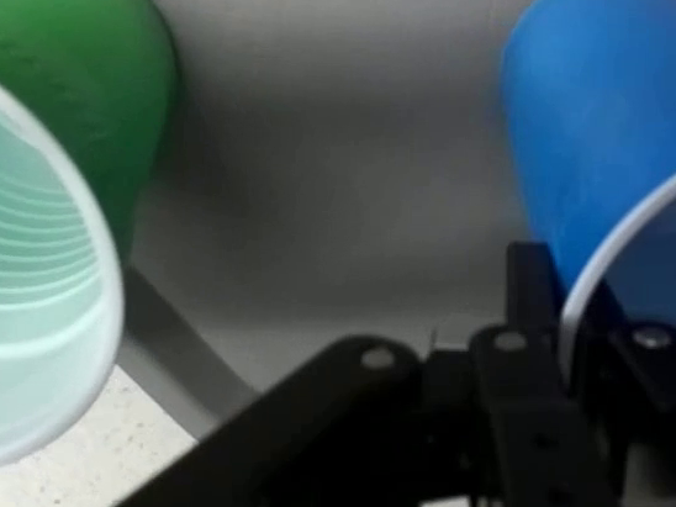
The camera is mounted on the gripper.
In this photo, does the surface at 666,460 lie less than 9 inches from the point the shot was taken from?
Yes
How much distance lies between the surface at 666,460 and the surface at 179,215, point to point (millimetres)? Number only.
202
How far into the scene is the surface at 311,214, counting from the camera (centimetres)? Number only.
28.2
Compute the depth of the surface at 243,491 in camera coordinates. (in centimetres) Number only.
9.7
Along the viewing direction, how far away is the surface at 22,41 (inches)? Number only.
6.3
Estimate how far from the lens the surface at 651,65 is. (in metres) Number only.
0.162
